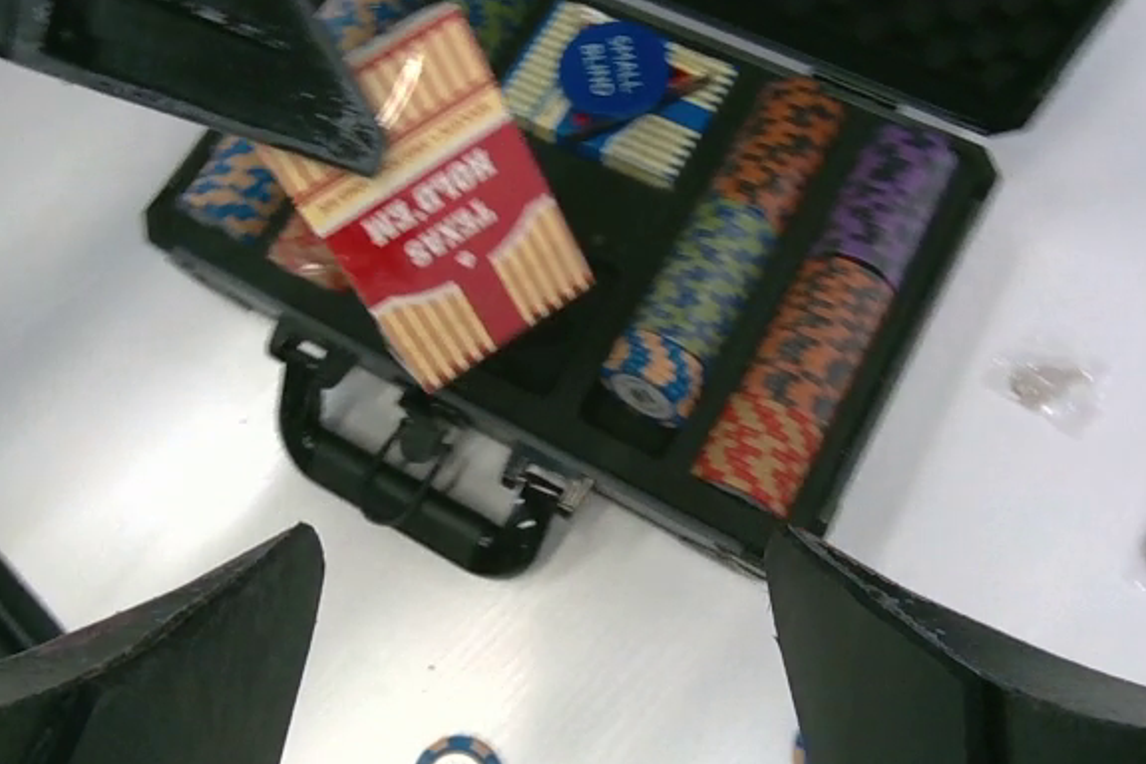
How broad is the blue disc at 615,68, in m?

0.047 m

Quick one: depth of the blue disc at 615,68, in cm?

33.1 cm

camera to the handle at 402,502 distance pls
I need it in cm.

34.4 cm

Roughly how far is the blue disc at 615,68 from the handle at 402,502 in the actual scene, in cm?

20.9 cm

